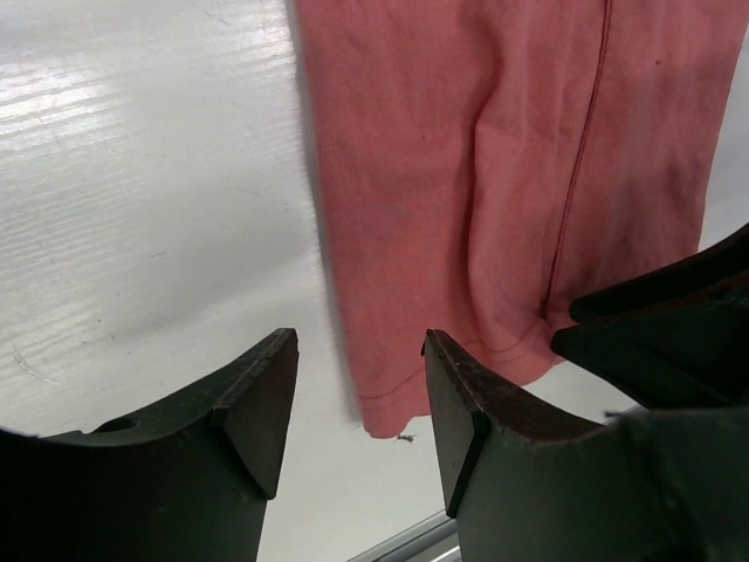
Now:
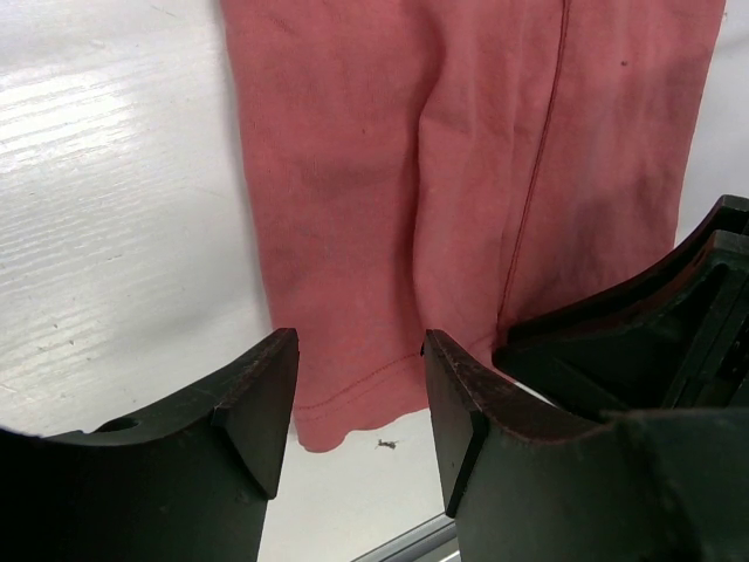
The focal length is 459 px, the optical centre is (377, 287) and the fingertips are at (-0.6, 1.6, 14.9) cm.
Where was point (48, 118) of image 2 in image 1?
[102, 119]
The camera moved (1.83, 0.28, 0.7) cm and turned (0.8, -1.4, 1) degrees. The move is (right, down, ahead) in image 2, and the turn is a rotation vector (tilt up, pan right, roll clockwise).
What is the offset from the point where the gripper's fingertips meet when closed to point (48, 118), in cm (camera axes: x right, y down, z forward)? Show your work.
Same point in image 1: (102, 119)
Lens distortion: small
Without the rotation = (102, 119) rotated by (-0.8, 1.4, -1) degrees = (116, 133)
Parallax in x = 116 - 48 = 68 px
Pixels from centre = 116 - 377 = -261 px
Depth = (focal length × move right - pixels from centre × move ahead) / parallax = (459 × 1.83 - (-261) × 0.7) / 68 = (839.97 - (-182.7)) / 68 = 1022.67 / 68 = 15.0 cm
Right of the camera ≈ -10.9 cm
Down from the camera ≈ -5.6 cm
From the fingertips = (right, down, depth) - fingertips = (-10.9, -5.6, 15.0) - (-0.6, 1.6, 14.9) = (-10.3, -7.2, 0.1) cm
Would closing now pinch that exact spot? no
